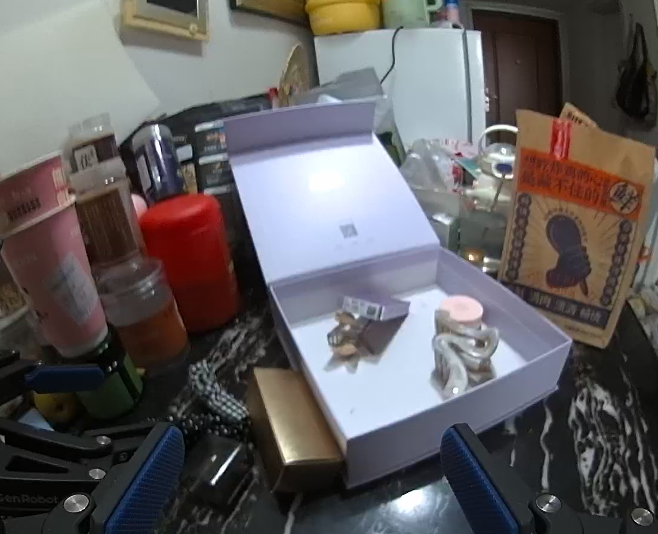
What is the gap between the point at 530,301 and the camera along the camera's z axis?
1.209ft

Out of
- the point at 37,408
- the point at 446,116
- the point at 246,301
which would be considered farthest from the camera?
the point at 446,116

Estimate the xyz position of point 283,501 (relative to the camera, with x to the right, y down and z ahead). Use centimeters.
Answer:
(-3.2, 16.9, 22.6)

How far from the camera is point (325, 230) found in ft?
1.444

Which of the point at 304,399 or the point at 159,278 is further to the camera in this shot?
the point at 159,278

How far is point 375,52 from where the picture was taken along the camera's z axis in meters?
0.975

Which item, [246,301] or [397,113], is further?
[397,113]

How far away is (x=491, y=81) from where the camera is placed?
3176 millimetres

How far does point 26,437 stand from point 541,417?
363 millimetres

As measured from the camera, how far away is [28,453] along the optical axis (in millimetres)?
92

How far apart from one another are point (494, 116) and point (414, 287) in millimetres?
3669

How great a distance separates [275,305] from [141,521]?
0.302m

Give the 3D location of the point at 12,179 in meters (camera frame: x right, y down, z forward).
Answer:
(-0.230, -0.077, 0.193)

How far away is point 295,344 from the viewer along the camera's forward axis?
0.999 ft

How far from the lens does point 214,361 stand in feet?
1.238

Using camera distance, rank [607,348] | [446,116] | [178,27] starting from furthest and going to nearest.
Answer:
[446,116]
[178,27]
[607,348]

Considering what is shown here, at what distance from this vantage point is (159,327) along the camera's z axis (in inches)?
13.67

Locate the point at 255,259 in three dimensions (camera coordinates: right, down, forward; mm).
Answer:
(-106, -12, 529)

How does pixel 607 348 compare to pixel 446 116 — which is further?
pixel 446 116

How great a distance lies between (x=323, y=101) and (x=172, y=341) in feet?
1.759

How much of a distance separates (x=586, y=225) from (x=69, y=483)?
0.436 metres

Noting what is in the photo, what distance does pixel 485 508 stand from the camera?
0.074 metres

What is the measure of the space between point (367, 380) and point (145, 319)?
0.228 meters
